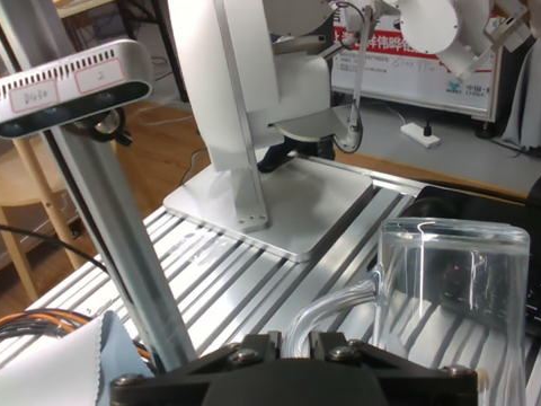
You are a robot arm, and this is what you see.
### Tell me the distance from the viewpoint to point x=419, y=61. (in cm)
257 centimetres.

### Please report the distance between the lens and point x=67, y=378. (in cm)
57 centimetres.

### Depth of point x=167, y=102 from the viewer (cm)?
365 centimetres.

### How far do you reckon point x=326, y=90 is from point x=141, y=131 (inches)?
111 inches.

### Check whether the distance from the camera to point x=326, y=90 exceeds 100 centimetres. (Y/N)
N.

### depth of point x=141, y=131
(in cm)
331 centimetres.

